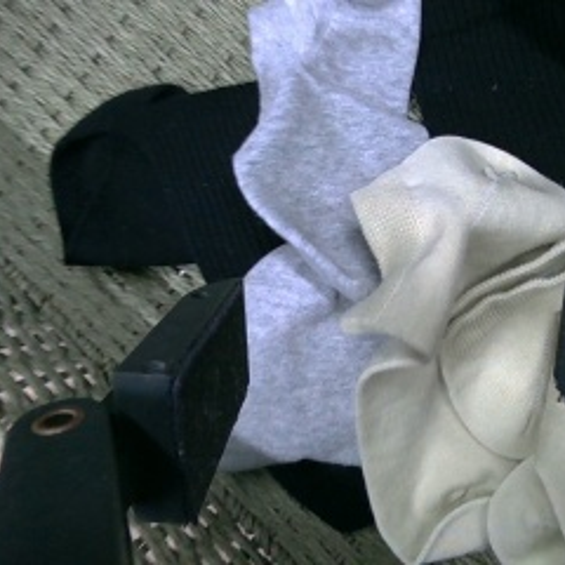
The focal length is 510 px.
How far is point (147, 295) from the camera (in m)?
0.224
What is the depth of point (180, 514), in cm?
7.1
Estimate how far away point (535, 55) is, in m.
0.185
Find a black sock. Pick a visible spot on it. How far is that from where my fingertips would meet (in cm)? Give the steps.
Where the fingertips would meet: at (399, 312), depth ~ 11.2 cm
Black sock: at (154, 208), depth ~ 20.6 cm
Forward = object depth - fingertip depth = 20.6 - 11.2 = 9.4 cm
Right of the fingertips ~ -9.1 cm
Down from the fingertips ~ -3.6 cm
Straight-line distance = sqrt(forward**2 + right**2 + down**2) = sqrt(9.4**2 + (-9.1)**2 + (-3.6)**2) = 13.6 cm
